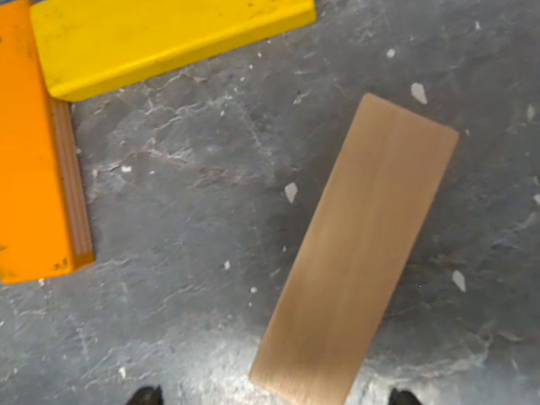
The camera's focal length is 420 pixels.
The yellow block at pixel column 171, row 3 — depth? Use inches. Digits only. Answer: 5.1
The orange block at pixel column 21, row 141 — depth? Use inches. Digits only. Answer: 5.5
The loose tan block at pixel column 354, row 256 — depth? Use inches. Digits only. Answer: 4.8
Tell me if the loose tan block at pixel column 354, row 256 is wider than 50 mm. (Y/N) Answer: N
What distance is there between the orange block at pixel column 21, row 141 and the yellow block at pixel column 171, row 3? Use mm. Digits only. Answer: 66
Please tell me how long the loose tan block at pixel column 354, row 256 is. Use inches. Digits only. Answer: 3.4
